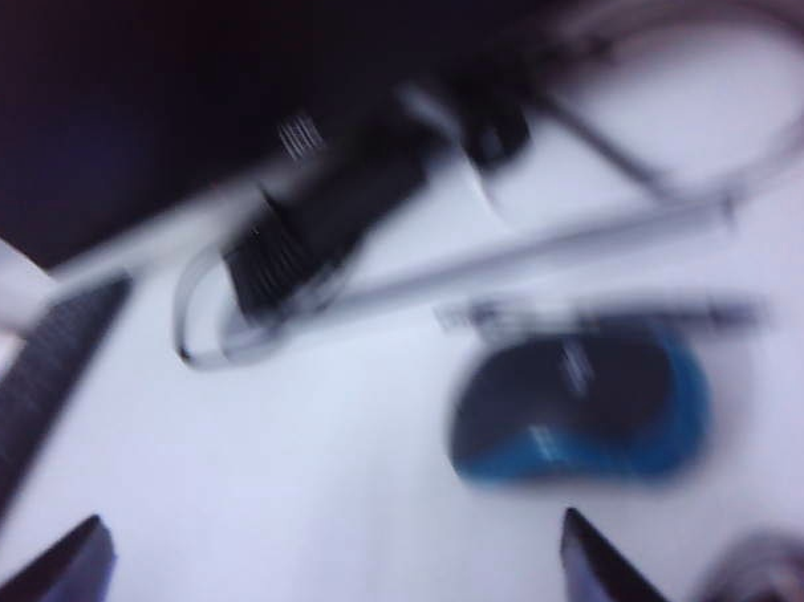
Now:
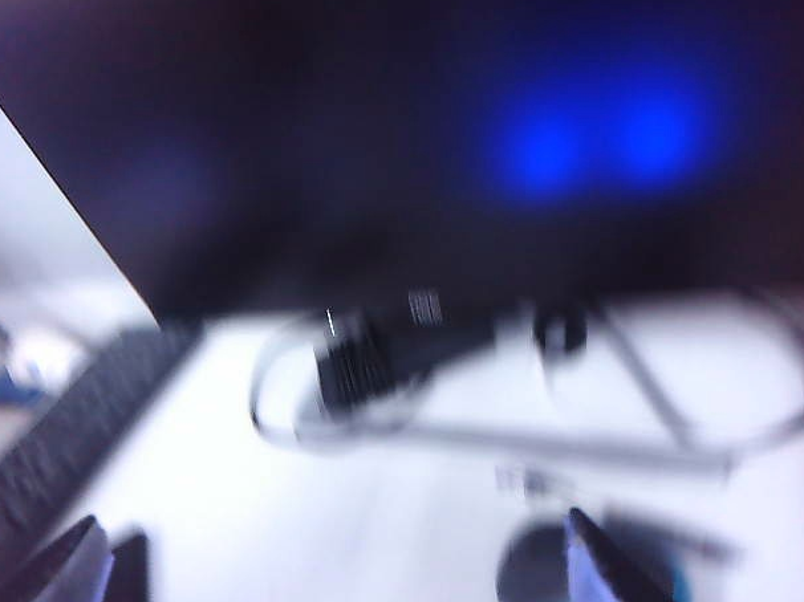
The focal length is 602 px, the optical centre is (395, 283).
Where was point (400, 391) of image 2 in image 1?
[326, 267]
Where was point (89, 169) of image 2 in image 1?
out of view
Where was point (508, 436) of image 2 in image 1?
[451, 271]
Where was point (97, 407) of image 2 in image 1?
[27, 391]
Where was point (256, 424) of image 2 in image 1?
[185, 357]
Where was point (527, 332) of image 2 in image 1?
[460, 154]
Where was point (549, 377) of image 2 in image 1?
[491, 191]
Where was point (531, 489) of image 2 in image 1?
[484, 319]
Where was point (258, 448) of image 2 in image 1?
[191, 383]
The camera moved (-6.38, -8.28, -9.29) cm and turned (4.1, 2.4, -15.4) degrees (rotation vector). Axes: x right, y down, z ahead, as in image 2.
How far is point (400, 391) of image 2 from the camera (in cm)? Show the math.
Same point in image 1: (326, 267)
Lens distortion: small
With the camera's turn undone = (326, 267) rotated by (-4.1, -2.4, 15.4) degrees = (302, 288)
Parallax in y = 288 - 391 = -103 px
Pixels from centre = 288 - 283 = 5 px
Depth = (focal length * move down - pixels from centre * move ahead) / parallax = (602 * (-8.28) - 5 * (-9.29)) / (-103) = (-4984.56 - (-46.45)) / (-103) = -4938.11 / (-103) = 47.9 cm
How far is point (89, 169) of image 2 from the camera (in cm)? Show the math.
Same point in image 1: out of view, so can't triangulate
Depth by eye ≈ 43.7 cm
